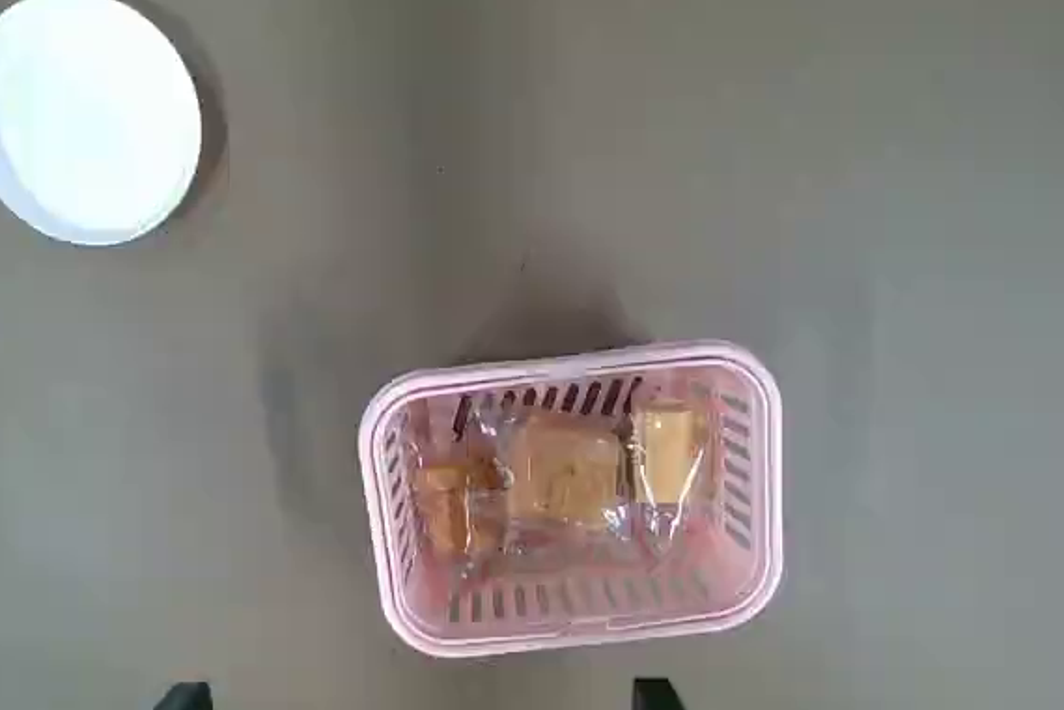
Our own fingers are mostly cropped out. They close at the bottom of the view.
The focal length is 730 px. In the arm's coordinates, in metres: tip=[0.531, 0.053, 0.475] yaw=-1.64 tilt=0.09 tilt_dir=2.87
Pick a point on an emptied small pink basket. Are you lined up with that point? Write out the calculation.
Emptied small pink basket: at (721, 578)
Going straight down, the gripper lands at: (470, 382)
Error right in the image ≈ 0.190 m
Error up in the image ≈ -0.138 m
Image right, in the arm's axes = (cos(yaw), sin(yaw)) = (cos(-1.64), sin(-1.64)) = (-0.069, -0.998)
Image up, in the arm's axes = (-sin(yaw), cos(yaw)) = (0.998, -0.069)
Move = error right × image right + error up × image up = 0.190 × (-0.069, -0.998) + (-0.138) × (0.998, -0.069) = (-0.151, -0.180) m
Goal = tip + move = (0.531, 0.053) + (-0.151, -0.180) = (0.380, -0.127) m
Distance to move = √((-0.151)² + (-0.180)²) = 0.235 m
Lined up (within 0.02 m)? 0.235 ≥ 0.02, so no
